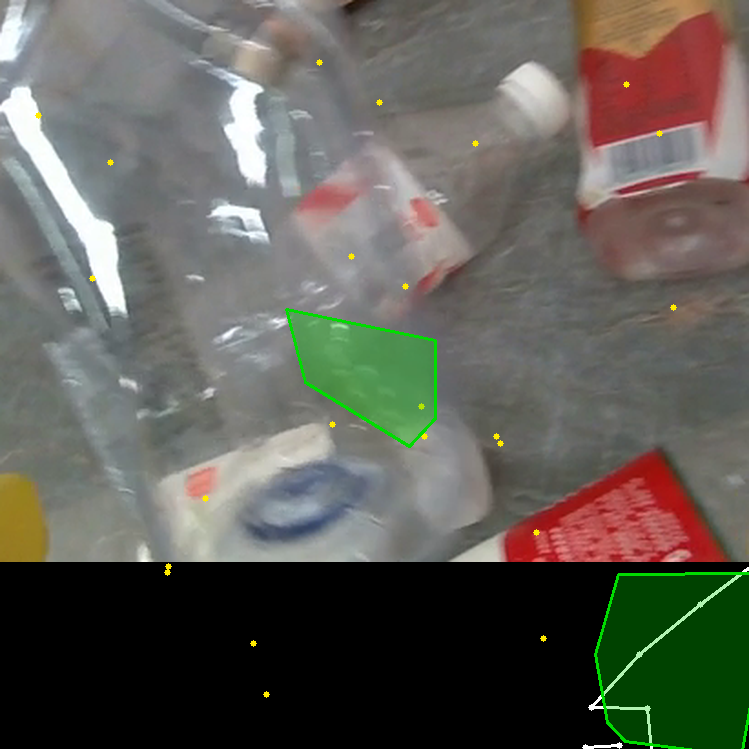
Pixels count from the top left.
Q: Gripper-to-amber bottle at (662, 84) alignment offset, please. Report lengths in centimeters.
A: Right by 9cm; up by 1cm.
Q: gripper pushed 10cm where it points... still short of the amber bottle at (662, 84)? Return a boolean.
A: True
